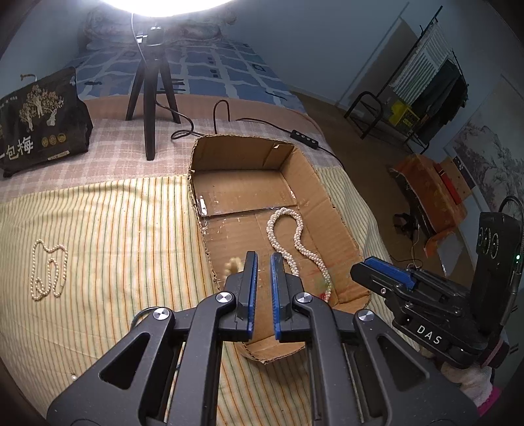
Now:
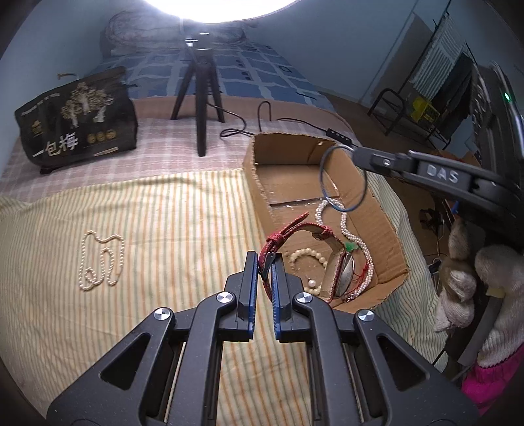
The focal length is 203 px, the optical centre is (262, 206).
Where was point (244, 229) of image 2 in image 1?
[183, 243]
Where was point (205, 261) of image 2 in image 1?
[141, 277]
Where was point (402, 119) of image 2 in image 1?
[379, 123]
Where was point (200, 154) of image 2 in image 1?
[148, 158]
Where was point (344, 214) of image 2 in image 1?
[300, 225]
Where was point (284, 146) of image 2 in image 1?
[234, 150]
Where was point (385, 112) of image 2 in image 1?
[362, 116]
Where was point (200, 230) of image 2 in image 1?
[137, 243]
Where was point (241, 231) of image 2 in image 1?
[180, 245]
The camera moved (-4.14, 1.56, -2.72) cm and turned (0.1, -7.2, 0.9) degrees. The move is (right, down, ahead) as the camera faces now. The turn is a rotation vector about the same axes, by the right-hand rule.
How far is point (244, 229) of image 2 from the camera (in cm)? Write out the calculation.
Match in image 1: (183, 243)
Lens distortion: too large to triangulate
Depth: about 26.2 cm
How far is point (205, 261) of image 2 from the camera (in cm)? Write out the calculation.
Match in image 1: (141, 277)
Lens distortion: too large to triangulate
Depth: about 22.6 cm
